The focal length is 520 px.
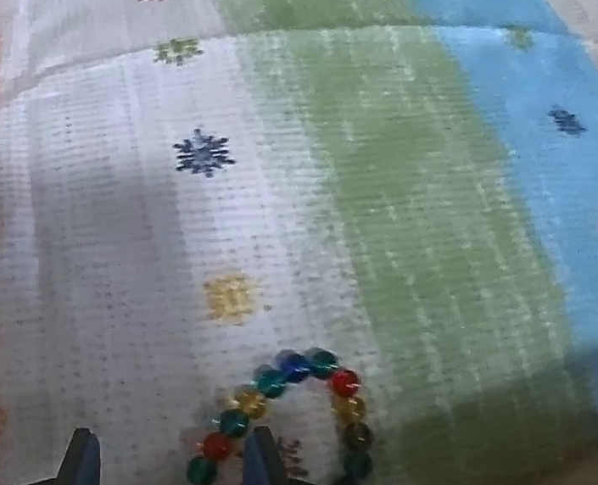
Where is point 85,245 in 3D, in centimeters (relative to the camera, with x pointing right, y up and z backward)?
(-7.8, 0.0, -18.0)

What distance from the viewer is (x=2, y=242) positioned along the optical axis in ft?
0.574

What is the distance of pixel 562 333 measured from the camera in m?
0.199

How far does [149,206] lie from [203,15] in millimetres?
115

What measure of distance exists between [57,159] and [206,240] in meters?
0.072

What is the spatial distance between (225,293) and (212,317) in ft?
0.033

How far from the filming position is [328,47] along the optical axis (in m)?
0.245

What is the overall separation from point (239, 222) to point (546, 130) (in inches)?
6.70

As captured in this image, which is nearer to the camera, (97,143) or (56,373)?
(56,373)

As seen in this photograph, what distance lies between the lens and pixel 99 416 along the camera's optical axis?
0.502ft

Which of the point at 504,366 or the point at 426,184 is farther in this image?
the point at 426,184

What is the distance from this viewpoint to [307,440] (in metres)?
0.165

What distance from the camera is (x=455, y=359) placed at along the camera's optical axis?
0.188 meters

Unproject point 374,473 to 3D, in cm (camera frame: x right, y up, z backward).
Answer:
(2.9, -7.6, -16.4)

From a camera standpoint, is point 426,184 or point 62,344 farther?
point 426,184

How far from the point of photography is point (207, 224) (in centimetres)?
19.3

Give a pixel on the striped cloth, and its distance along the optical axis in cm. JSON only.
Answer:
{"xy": [75, 181], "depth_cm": 19.2}

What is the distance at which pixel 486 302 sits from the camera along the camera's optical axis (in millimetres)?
200
